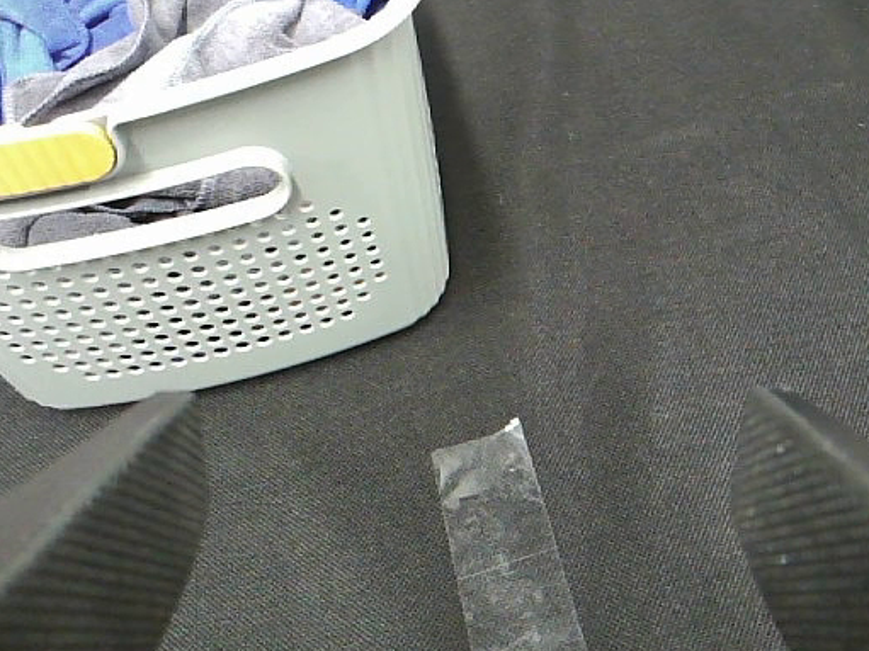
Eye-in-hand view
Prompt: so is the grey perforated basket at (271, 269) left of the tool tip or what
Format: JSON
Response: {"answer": true}

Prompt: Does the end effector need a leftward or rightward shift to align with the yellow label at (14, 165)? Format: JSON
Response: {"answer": "left"}

